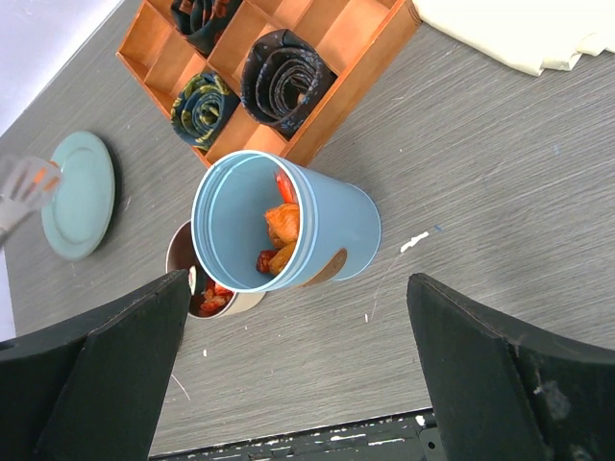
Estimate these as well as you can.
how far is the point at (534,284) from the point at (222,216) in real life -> 0.270 m
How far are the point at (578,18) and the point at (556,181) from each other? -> 0.124 m
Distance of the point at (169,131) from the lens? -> 0.551 m
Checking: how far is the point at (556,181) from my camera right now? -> 0.308 m
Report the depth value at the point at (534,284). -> 0.313 m
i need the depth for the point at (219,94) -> 0.449 m
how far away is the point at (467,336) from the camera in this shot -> 0.093 m
